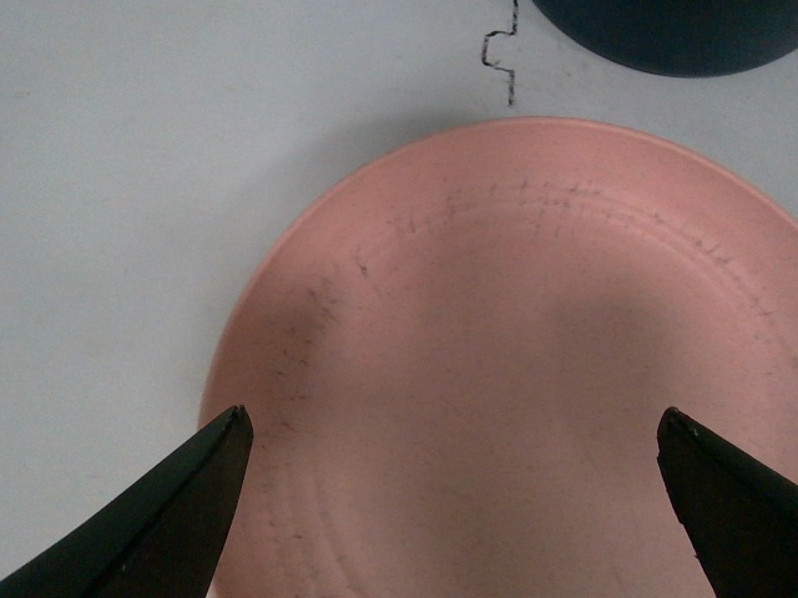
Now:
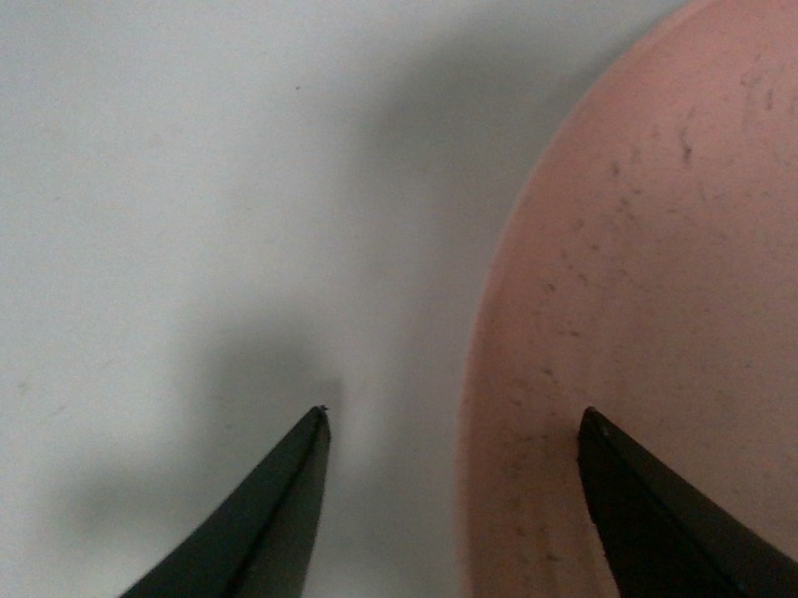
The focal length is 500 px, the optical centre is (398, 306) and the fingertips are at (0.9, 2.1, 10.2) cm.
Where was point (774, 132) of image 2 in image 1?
[420, 245]
